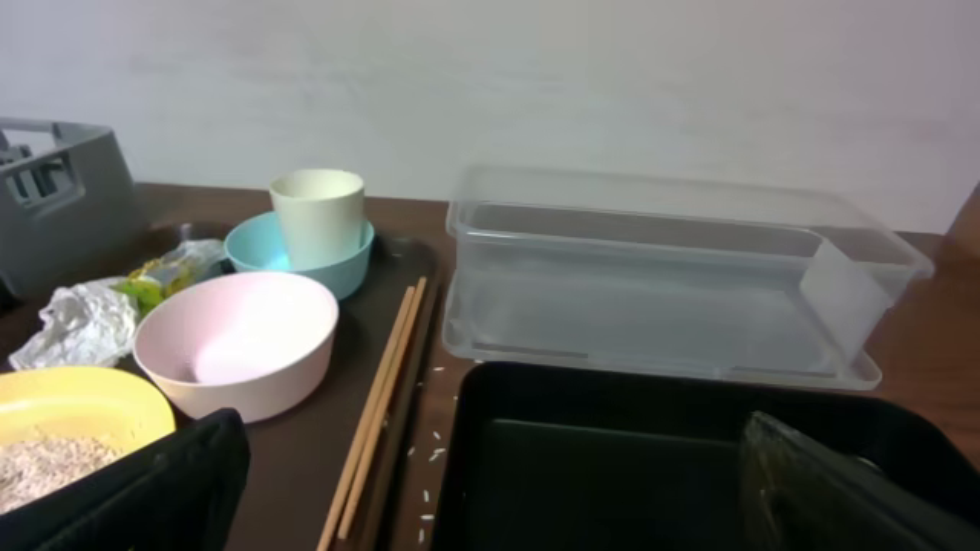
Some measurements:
I'm aiming for the white napkin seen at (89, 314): left or right from here? Tell me briefly.
Left, that's it.
To center the gripper on the chopstick seen at (420, 290), go left or right? Tell me briefly.
Looks like left.
Please find the distance between the light blue bowl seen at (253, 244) and the gripper's fingertips. Tell me briefly.
Estimated at 38.9 centimeters.
Left of the end effector or right of it, where's the yellow plate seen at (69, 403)? Answer in a sentence.
I'd say left.
how much further does the gripper need to advance to be level with the white napkin
Tell me briefly.
About 22.8 centimeters along the axis.
